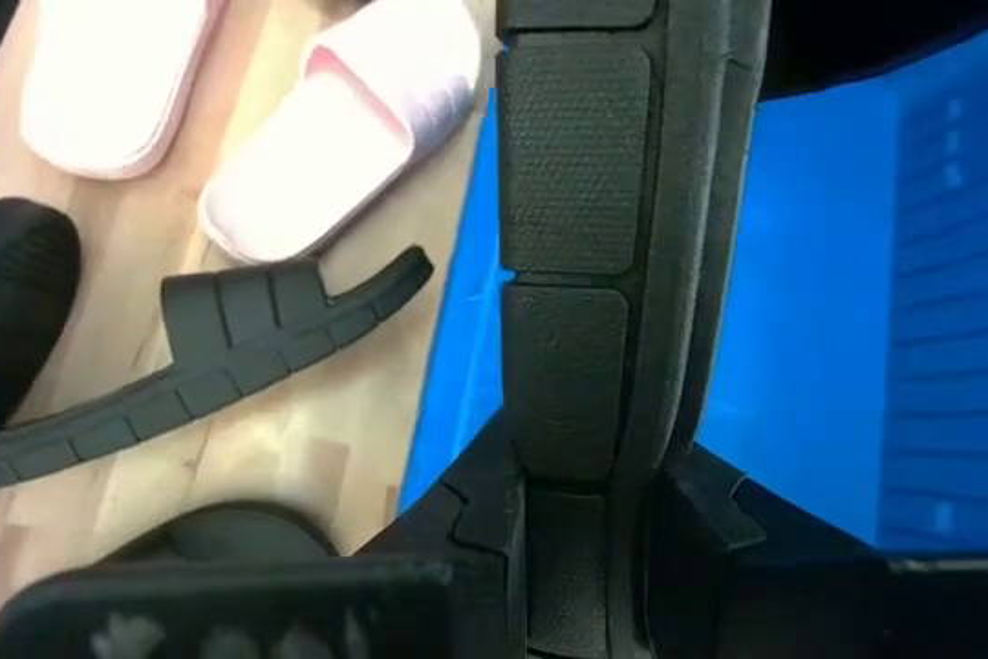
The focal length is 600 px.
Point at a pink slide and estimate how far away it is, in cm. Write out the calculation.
Pixel: (375, 107)
Edges: (300, 78), (388, 183)
Span in the image = sqrt((388 - 300)**2 + (183 - 78)**2) = 137 px
Actual span ~ 9.9 cm
Distance = focal length * actual span / span in the image = 600 * 9.9 / 137 = 43.4 cm
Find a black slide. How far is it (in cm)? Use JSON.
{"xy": [253, 319], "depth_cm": 33.0}
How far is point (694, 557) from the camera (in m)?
0.069
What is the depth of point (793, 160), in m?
0.544
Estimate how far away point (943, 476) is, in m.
0.457
